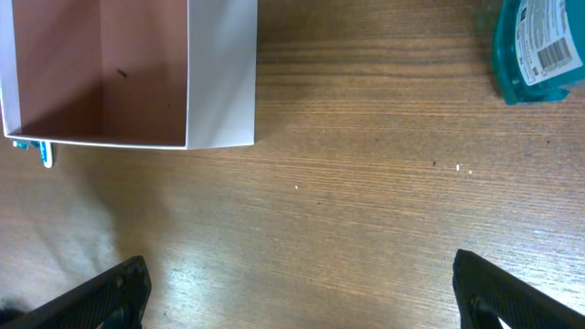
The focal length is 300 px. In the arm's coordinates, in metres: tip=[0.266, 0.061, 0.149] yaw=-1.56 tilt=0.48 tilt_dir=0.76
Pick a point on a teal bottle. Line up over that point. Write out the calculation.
Teal bottle: at (535, 50)
Going straight down, the gripper lands at: (355, 191)
Offset right in the picture ≈ 0.094 m
Offset up in the picture ≈ 0.087 m
Picture right, in the arm's axes = (cos(yaw), sin(yaw)) = (cos(-1.56), sin(-1.56)) = (0.011, -1.000)
Picture up, in the arm's axes = (-sin(yaw), cos(yaw)) = (1.000, 0.011)
Move = offset right · picture right + offset up · picture up = 0.094 · (0.011, -1.000) + 0.087 · (1.000, 0.011) = (0.088, -0.093) m
New position = tip + move = (0.266, 0.061) + (0.088, -0.093) = (0.354, -0.032) m
Length of the move = √(0.088² + (-0.093)²) = 0.128 m
Already lined up (within 0.02 m)? 0.128 ≥ 0.02, so no
